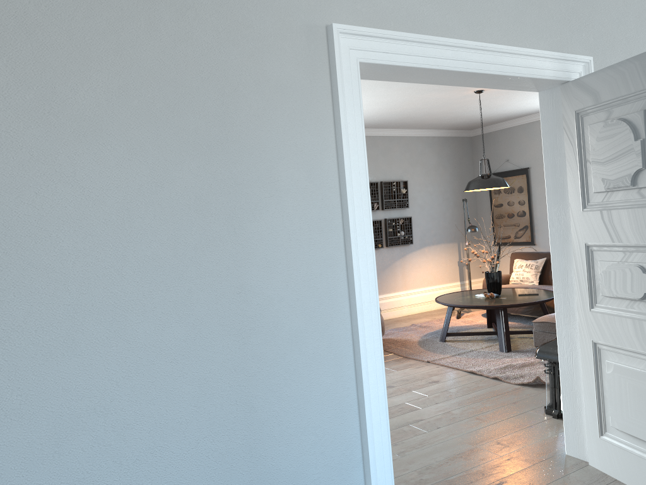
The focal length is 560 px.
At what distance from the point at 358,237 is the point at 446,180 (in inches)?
269

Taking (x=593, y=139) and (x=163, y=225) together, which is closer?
(x=163, y=225)

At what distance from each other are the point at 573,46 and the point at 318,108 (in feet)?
5.46

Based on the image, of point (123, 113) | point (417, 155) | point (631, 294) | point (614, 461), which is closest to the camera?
point (123, 113)

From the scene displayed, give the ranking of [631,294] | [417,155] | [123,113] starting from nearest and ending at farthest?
[123,113] → [631,294] → [417,155]

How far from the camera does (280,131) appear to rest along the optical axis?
209cm

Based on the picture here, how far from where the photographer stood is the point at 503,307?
5.56 metres

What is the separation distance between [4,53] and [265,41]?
2.81ft

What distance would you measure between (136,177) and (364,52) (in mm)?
1055

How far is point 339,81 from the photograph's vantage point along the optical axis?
2173 millimetres

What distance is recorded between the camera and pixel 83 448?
1718 millimetres

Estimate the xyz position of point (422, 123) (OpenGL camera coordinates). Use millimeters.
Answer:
(1412, 1628, -7899)

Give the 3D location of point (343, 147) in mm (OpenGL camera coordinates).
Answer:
(80, 355, -2177)

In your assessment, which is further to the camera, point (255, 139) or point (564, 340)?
point (564, 340)

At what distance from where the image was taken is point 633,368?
2691 mm

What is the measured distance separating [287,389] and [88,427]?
69 cm

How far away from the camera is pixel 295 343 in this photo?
2.10 metres

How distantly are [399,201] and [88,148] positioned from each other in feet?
22.2

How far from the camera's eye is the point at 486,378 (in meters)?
4.79

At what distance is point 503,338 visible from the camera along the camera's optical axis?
18.3 feet

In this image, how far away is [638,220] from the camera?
259cm

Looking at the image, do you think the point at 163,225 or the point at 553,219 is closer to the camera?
the point at 163,225

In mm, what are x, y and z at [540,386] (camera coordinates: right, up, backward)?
(1732, -1174, -4446)
